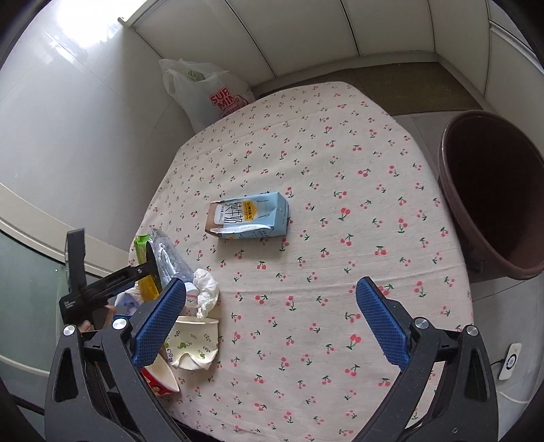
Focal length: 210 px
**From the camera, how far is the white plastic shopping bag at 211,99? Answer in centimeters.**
71.9 cm

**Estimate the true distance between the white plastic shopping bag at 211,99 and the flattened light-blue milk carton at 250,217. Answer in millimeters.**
689 mm

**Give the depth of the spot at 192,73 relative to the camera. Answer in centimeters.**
65.1 cm

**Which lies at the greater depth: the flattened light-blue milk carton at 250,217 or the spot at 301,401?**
The flattened light-blue milk carton at 250,217

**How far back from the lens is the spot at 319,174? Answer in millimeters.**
294 mm

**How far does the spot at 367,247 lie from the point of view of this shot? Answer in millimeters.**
226 mm

